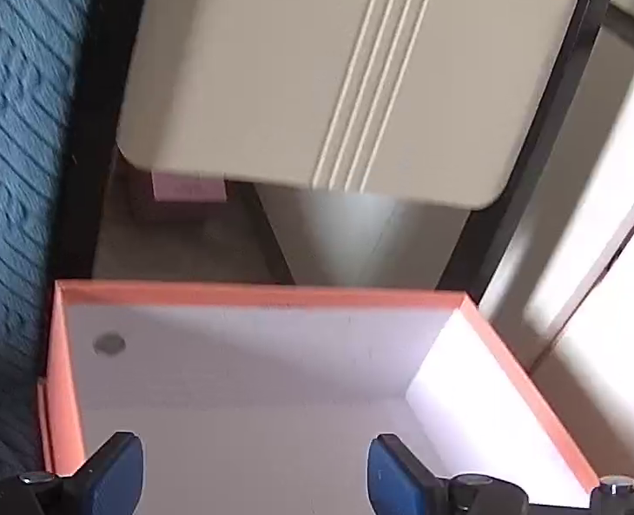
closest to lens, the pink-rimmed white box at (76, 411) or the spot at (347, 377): the pink-rimmed white box at (76, 411)
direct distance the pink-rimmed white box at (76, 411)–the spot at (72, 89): 16.9 centimetres
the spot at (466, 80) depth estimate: 42.8 centimetres
